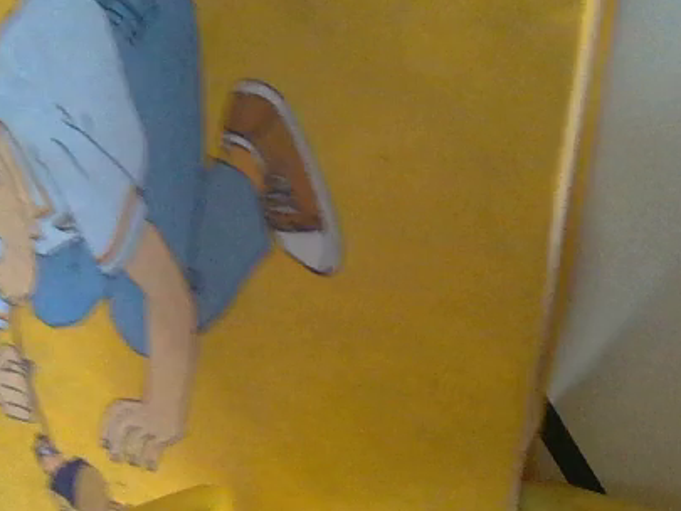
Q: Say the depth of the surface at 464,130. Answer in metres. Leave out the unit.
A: 0.077
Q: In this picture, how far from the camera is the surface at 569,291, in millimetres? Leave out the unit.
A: 83
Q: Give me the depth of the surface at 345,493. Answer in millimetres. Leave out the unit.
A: 94
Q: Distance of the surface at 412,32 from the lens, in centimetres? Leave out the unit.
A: 7.6
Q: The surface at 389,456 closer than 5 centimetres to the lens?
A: No.
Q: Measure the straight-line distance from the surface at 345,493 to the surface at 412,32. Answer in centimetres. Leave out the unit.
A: 6.3
